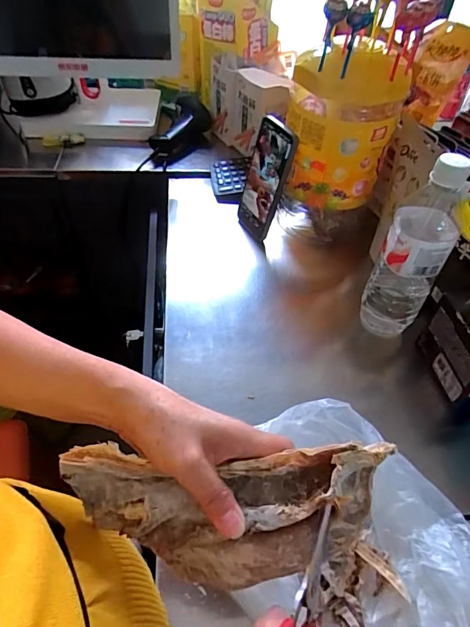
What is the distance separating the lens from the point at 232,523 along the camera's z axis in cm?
27.1

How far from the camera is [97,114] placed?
0.789 meters

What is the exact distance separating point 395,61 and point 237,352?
576 millimetres

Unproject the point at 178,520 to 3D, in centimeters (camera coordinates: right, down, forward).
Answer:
(-3.8, 13.8, 28.3)

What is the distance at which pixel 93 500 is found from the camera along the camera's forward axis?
0.294 meters

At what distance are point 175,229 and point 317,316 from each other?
40.1 cm

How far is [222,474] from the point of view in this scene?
287mm

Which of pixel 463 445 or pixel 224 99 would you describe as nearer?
pixel 463 445

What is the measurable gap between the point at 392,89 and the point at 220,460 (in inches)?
17.73

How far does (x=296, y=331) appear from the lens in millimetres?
840

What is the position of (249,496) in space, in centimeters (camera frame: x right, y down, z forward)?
(1.0, 12.6, 29.2)

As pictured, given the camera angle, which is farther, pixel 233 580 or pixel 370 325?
pixel 370 325

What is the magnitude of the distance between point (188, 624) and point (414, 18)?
2.174 feet

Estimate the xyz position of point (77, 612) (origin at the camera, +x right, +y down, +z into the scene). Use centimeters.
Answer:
(-8.2, 15.7, 22.2)

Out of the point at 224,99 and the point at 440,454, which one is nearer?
the point at 440,454

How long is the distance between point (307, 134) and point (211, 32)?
15.46 inches

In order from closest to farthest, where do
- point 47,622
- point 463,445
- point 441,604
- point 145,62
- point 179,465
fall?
point 47,622 → point 179,465 → point 441,604 → point 463,445 → point 145,62

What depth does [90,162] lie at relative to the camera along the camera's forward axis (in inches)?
32.46

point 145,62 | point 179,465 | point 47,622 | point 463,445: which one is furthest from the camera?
point 145,62

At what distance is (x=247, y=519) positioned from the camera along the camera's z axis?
276mm

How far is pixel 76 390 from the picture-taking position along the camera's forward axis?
0.290 metres

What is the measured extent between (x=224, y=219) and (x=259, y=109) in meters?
0.308

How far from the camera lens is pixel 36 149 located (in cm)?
81.1
